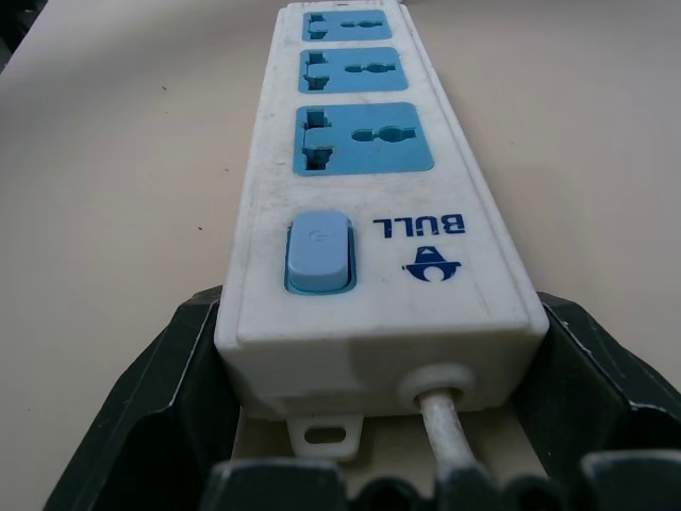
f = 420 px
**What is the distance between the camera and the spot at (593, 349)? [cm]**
6.5 centimetres

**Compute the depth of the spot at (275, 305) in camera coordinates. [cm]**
7.0 centimetres

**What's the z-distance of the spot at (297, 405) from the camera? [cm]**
7.9 centimetres

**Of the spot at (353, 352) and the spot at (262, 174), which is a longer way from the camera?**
The spot at (262, 174)

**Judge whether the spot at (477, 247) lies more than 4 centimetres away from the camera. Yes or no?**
Yes

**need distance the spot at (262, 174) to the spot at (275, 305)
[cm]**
3.8 centimetres

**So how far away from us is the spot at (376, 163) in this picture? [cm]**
9.7 centimetres

